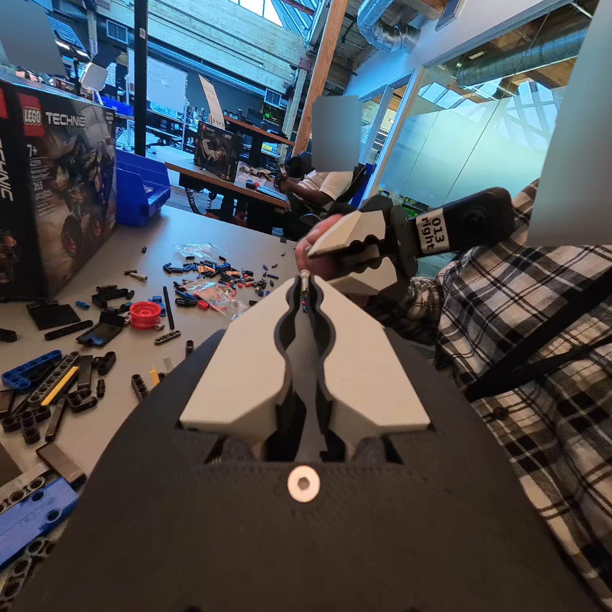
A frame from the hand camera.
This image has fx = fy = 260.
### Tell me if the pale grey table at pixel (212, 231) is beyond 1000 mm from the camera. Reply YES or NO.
NO

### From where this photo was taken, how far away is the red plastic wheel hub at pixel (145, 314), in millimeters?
294

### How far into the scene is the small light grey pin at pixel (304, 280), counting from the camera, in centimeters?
13.5

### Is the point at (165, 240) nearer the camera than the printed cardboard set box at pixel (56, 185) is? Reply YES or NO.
NO

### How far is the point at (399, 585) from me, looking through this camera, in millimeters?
38

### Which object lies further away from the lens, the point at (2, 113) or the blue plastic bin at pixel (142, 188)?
blue plastic bin at pixel (142, 188)

